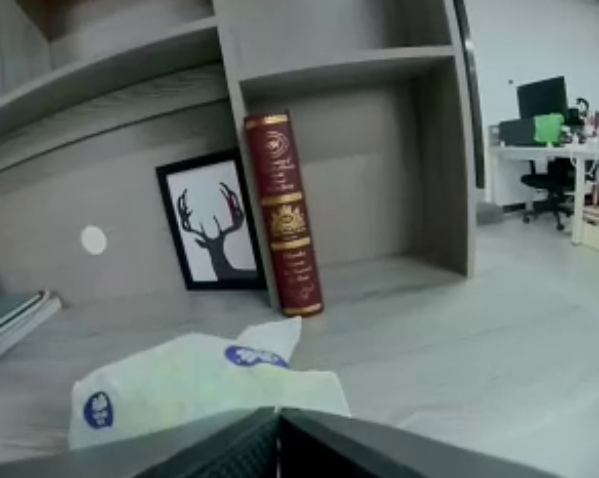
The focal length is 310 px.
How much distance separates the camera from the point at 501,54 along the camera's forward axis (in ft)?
9.339

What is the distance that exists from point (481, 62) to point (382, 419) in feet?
12.732

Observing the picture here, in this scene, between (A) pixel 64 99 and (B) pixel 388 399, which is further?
(A) pixel 64 99

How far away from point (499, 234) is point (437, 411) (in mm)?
3069

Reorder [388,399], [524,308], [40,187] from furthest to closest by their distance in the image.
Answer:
[40,187] → [524,308] → [388,399]

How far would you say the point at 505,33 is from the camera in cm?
278.1

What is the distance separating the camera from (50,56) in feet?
1.250

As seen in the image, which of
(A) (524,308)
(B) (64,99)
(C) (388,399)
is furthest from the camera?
(B) (64,99)

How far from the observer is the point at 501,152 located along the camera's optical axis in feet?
9.578

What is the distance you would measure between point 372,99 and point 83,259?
1.777ft

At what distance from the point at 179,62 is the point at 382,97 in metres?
0.289

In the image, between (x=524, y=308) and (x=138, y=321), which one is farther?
(x=138, y=321)

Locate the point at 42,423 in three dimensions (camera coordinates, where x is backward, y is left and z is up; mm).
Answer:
(-202, 236, -166)

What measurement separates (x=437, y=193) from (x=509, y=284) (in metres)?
0.158

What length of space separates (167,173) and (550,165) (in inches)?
132.85

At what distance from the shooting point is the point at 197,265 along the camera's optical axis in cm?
46.3

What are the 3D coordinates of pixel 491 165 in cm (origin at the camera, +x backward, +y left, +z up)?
(-310.8, -211.0, 83.4)

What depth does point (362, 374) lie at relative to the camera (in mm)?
239

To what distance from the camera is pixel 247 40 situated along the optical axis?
406mm

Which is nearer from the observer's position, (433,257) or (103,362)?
(103,362)

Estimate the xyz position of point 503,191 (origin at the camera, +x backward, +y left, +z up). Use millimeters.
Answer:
(-3146, -2289, 554)

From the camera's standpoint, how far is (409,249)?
496 mm

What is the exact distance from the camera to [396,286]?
0.387 metres
